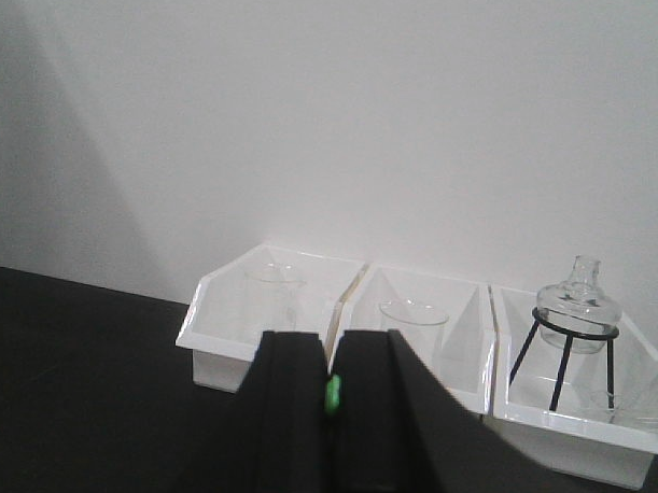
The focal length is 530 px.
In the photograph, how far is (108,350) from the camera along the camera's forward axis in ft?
2.089

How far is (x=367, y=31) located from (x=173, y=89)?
0.283m

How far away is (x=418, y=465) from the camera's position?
0.251 ft

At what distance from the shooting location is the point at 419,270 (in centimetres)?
71.6

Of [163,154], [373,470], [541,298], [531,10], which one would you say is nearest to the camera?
[373,470]

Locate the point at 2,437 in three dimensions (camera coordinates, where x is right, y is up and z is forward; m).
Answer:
(-0.278, -0.163, 0.462)

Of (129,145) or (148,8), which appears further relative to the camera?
(129,145)

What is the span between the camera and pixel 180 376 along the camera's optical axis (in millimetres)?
597

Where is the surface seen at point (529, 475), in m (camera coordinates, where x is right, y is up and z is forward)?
(0.026, -0.030, 0.071)

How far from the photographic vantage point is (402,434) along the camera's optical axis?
87mm

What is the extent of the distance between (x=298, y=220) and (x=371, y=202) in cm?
10.5

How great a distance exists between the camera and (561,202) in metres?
0.655

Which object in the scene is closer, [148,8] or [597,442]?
[597,442]

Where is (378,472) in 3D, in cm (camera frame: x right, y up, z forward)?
(0.7, -3.3, 8.0)

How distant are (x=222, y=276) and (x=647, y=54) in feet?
1.797

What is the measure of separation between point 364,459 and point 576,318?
49.3 cm

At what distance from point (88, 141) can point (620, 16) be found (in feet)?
2.371

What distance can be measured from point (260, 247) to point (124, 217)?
22.4 cm

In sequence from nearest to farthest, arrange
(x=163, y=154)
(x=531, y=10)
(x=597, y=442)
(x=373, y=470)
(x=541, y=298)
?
(x=373, y=470) < (x=597, y=442) < (x=541, y=298) < (x=531, y=10) < (x=163, y=154)

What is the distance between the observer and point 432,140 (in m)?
0.675

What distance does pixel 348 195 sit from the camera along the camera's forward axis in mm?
716

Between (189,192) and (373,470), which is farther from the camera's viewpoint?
(189,192)

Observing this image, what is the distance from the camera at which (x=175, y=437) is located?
19.34 inches
